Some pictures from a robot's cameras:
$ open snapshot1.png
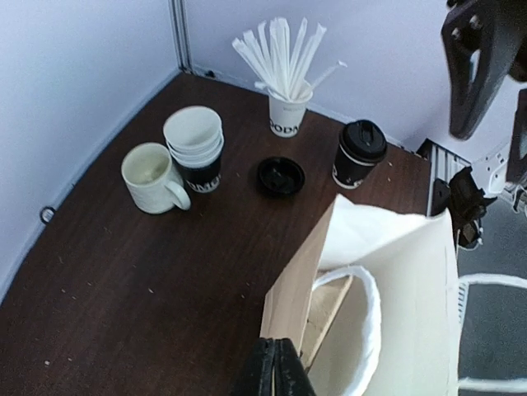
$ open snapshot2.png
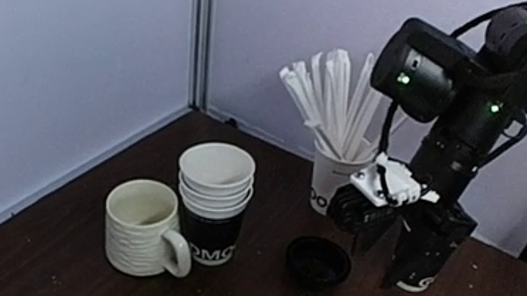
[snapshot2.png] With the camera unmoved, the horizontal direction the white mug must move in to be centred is right.
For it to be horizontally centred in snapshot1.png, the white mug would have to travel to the right.
